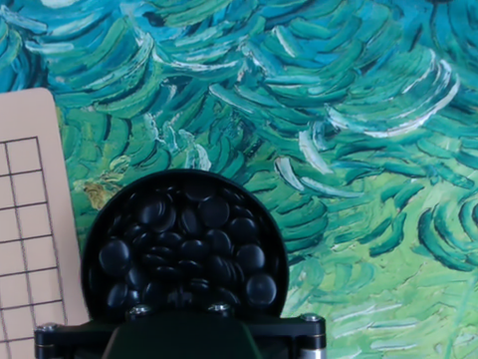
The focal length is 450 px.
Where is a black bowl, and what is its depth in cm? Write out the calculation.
Position in the image: (184, 249)
Opposite edges: (86, 246), (282, 242)
Apparent span = √((282 − 86)² + (246 − 242)²) = 196 px
Physical span ≈ 12.4 cm
Distance = focal length × physical span / apparent span = 450 × 12.4 / 196 = 28.5 cm
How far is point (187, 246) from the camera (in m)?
0.290
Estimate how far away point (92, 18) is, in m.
0.324
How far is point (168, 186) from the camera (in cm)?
28.9
